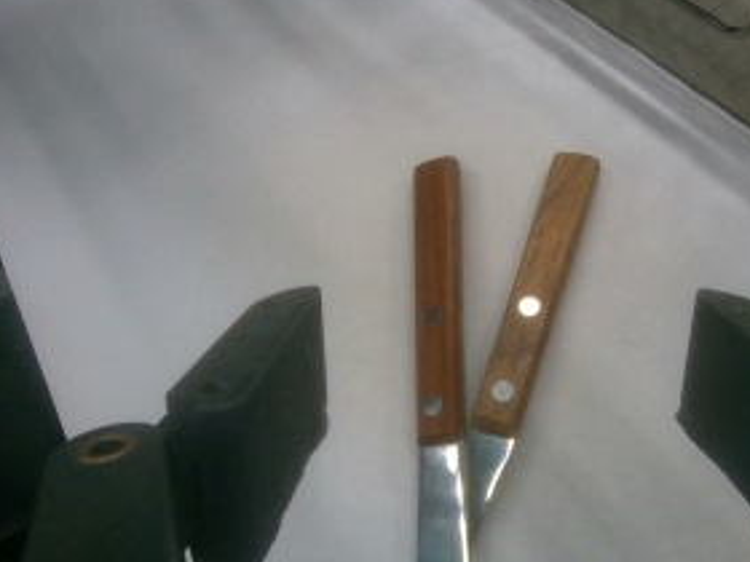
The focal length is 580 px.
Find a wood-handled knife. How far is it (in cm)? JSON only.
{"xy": [443, 496], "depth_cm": 15.0}
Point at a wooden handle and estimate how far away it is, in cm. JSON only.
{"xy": [563, 202], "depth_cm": 18.7}
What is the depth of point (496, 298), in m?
0.186
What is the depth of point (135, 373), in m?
0.191
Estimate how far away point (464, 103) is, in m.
0.227
